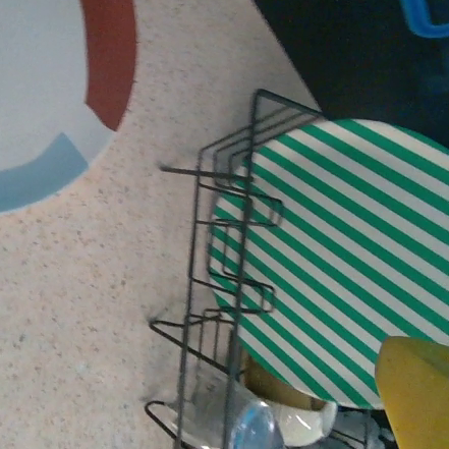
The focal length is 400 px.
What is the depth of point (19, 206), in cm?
25.6
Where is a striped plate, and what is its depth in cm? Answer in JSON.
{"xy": [380, 250], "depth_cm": 33.3}
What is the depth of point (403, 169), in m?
0.32
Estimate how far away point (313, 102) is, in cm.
57.5
